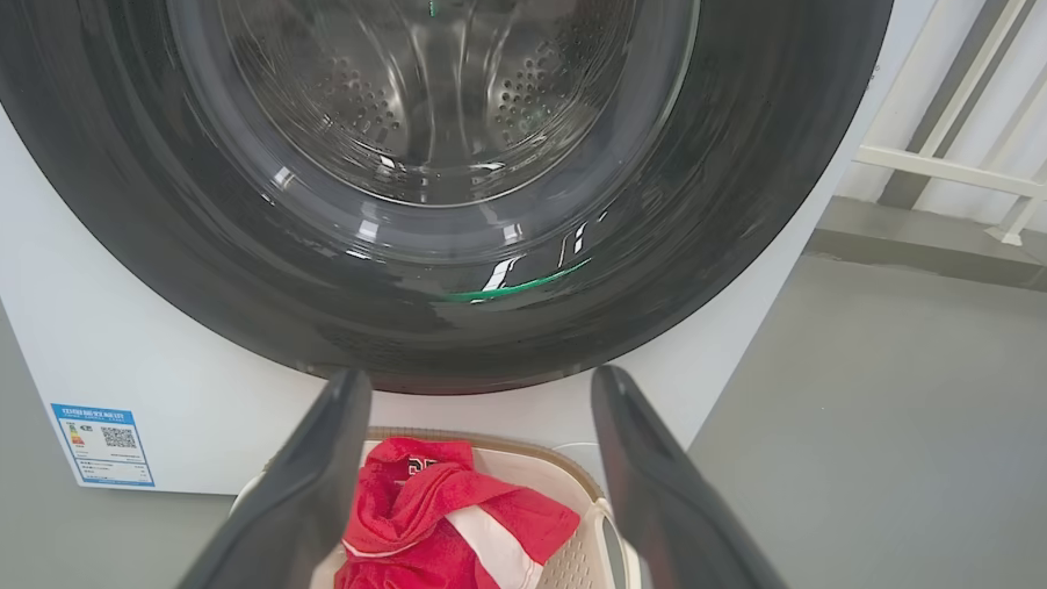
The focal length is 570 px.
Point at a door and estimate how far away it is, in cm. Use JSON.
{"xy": [758, 177], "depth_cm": 34.9}
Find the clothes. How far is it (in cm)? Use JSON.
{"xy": [433, 586], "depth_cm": 42.8}
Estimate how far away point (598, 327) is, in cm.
40.5
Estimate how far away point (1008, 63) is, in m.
1.194
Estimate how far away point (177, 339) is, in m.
0.446
